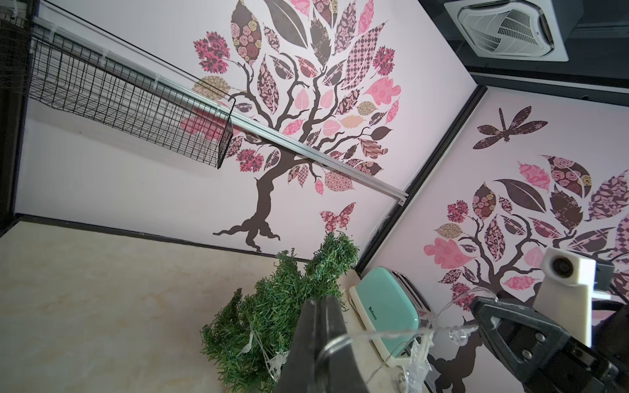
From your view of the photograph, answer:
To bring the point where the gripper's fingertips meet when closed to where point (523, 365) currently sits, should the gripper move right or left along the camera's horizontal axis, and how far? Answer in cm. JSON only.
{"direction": "right", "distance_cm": 20.8}

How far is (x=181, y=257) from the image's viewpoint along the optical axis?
25.76 inches

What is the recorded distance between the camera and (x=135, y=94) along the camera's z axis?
50.4cm

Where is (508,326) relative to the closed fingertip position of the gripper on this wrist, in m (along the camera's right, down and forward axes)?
(0.206, 0.088, 0.141)

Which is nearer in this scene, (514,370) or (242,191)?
(514,370)

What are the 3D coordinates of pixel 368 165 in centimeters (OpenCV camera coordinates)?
(21.4, -9.1, 90.7)

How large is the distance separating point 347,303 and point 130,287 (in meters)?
0.686

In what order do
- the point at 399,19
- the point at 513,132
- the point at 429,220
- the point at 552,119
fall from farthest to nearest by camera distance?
the point at 429,220 → the point at 513,132 → the point at 552,119 → the point at 399,19

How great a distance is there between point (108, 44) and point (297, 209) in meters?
0.661

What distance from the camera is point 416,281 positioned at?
3.072 ft

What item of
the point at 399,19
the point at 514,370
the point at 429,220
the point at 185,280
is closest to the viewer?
the point at 514,370

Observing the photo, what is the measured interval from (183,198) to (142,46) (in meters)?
0.378

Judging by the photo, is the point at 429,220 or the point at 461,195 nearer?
the point at 461,195

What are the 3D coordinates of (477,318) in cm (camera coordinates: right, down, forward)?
(17.1, 13.0, 23.4)

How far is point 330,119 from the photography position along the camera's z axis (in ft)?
2.440

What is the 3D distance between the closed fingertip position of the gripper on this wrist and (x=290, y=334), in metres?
0.285

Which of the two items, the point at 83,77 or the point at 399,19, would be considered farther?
the point at 399,19

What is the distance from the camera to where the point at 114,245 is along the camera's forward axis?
0.579 metres

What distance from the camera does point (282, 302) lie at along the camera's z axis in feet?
1.110

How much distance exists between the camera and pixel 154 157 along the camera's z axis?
23.44 inches

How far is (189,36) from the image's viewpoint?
0.500 meters

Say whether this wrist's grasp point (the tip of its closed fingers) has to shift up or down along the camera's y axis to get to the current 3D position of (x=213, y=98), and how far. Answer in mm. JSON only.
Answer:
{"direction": "up", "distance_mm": 272}

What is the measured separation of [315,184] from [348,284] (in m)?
0.453

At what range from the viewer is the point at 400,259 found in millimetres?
1020

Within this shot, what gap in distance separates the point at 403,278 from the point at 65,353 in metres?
0.904

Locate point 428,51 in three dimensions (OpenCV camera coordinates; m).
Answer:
(0.381, -0.439, 0.754)

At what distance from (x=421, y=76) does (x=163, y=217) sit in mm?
971
